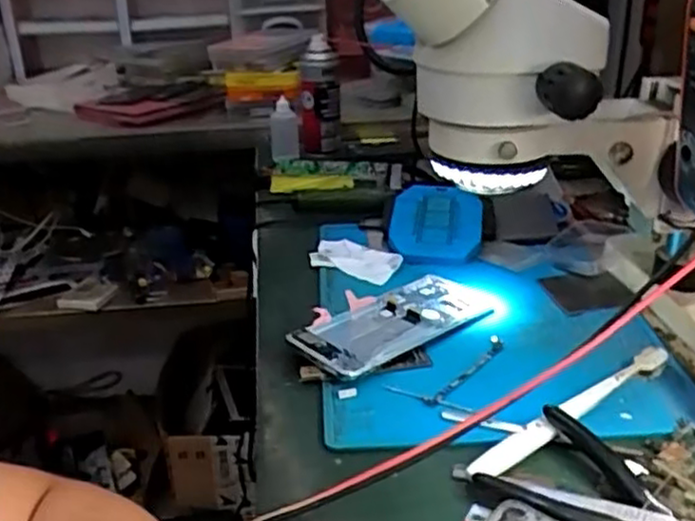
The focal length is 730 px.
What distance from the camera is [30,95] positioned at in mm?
1113

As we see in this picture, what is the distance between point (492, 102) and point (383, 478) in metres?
0.243

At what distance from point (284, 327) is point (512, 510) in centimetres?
23.1

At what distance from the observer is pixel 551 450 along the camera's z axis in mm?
432

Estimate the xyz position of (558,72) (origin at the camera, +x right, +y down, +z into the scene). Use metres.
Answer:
(0.125, -0.111, 0.430)

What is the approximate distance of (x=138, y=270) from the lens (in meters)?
1.171

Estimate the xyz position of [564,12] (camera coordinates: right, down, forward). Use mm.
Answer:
(133, -152, 446)

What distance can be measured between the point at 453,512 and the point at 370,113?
0.726 meters

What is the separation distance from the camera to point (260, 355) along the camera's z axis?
0.532 meters

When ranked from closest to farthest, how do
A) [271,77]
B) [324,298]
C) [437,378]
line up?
[437,378], [324,298], [271,77]

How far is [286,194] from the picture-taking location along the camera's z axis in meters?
0.819

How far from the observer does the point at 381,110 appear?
1.041 metres

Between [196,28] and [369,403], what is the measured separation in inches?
35.37

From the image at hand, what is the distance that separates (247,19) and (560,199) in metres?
0.659

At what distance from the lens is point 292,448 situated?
0.444 meters

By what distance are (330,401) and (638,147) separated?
0.274 m

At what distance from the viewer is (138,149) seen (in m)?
1.036

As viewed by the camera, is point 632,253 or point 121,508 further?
point 632,253

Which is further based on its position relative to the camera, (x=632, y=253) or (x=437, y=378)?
(x=632, y=253)

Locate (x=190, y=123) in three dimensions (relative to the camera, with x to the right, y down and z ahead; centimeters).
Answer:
(-22.1, -19.4, 102.3)

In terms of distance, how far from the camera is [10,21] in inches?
51.91

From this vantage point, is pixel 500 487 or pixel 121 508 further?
pixel 500 487

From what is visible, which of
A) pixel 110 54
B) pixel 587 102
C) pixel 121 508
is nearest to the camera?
pixel 121 508
